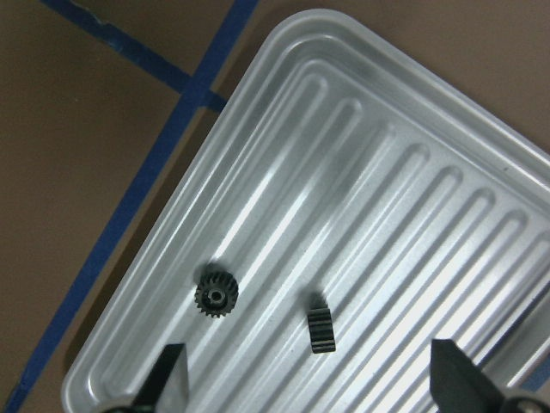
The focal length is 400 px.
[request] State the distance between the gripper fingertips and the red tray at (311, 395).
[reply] No red tray in view, so I can't say.
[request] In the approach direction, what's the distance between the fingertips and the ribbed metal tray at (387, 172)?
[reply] 41mm
